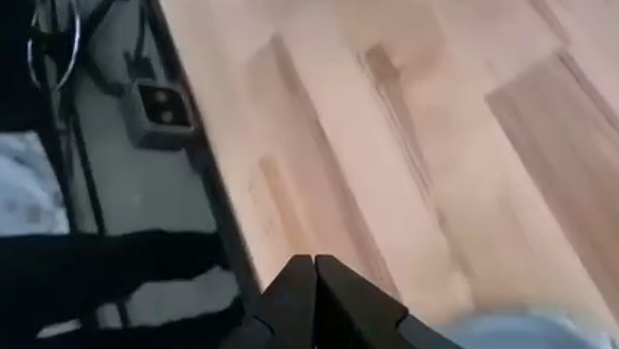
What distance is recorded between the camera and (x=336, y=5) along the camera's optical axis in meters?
0.298

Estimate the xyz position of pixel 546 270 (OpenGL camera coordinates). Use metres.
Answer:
(0.108, -0.044, -0.222)

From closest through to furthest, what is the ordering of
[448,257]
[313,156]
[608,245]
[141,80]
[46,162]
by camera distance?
[608,245] < [448,257] < [313,156] < [141,80] < [46,162]

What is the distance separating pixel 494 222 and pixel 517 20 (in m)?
0.098

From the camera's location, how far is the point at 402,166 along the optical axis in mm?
267

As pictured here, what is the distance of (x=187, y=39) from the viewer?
384mm

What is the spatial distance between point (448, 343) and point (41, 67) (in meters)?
2.474

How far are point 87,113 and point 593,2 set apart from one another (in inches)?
88.36

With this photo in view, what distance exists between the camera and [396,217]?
0.267m

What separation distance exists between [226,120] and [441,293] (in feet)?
0.643

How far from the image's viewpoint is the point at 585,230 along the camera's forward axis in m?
0.214

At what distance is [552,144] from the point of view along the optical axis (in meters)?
0.224

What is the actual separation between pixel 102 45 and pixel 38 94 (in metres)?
0.401

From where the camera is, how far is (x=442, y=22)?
0.257m

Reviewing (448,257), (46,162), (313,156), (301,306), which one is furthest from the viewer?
(46,162)

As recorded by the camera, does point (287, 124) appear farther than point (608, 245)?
Yes

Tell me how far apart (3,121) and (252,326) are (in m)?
2.355

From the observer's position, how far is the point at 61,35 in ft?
6.835

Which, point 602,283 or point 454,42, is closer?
point 602,283

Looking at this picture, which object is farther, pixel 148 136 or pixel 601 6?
pixel 148 136

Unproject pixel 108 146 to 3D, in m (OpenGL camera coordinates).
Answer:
(-0.887, 0.123, -2.002)

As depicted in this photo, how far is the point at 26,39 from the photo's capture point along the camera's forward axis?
6.945 ft

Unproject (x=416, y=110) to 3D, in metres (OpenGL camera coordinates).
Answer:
(0.058, 0.035, -0.263)
